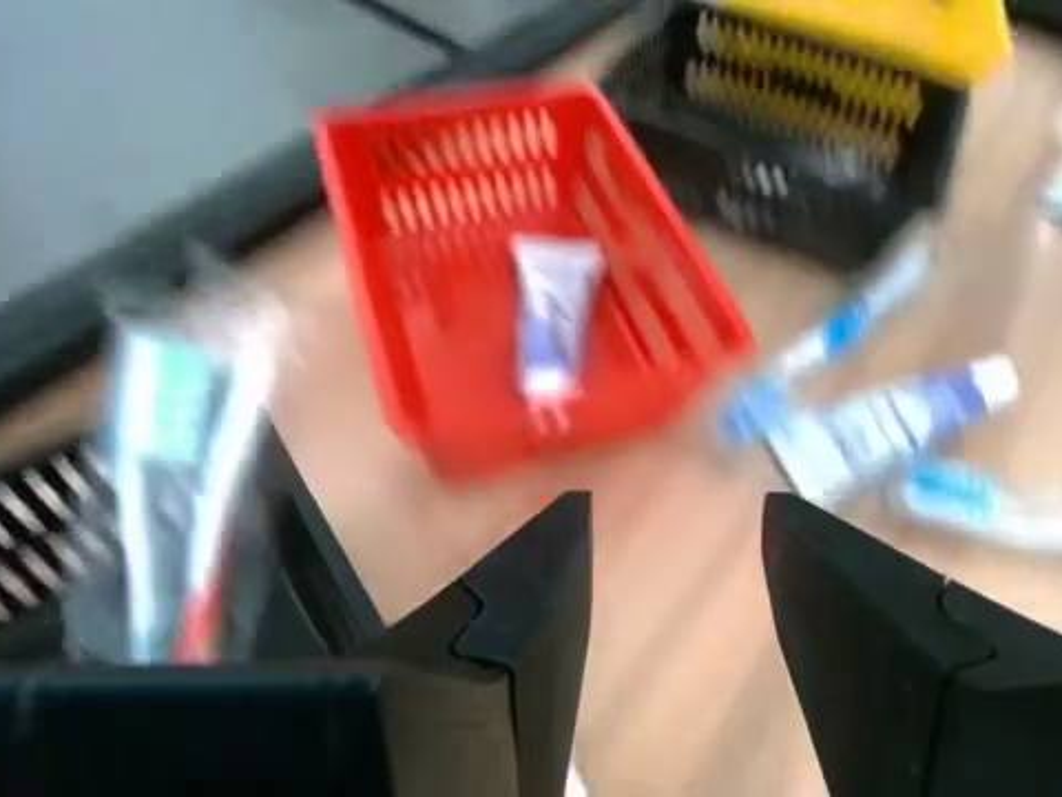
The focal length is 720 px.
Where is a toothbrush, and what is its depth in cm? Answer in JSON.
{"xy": [952, 497], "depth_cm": 25.0}
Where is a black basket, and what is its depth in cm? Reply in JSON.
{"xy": [799, 140], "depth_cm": 38.0}
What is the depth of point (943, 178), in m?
0.300
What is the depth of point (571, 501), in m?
0.103
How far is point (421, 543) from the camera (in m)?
0.232
